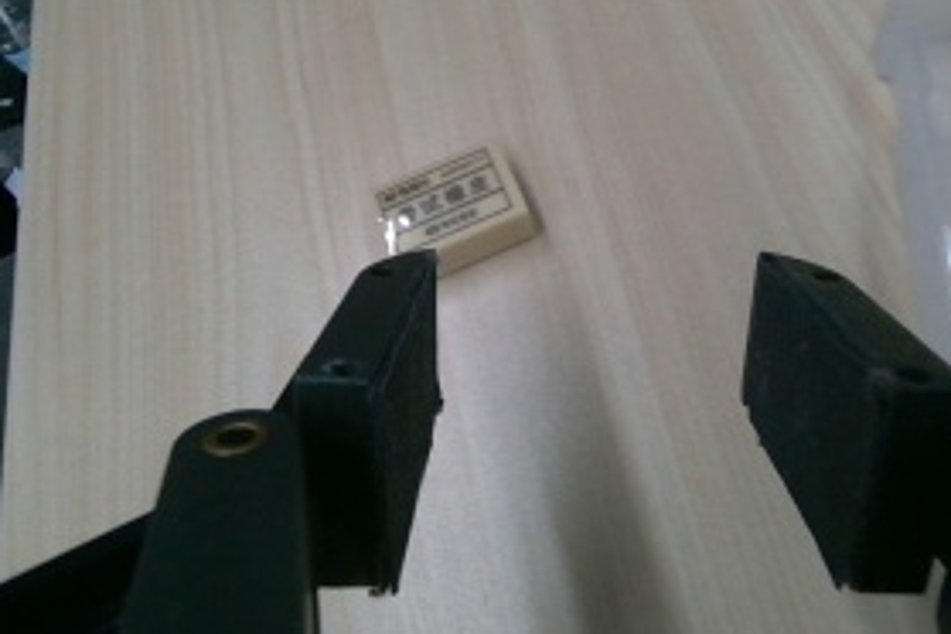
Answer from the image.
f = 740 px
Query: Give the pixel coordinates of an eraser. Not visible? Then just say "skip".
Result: 455,206
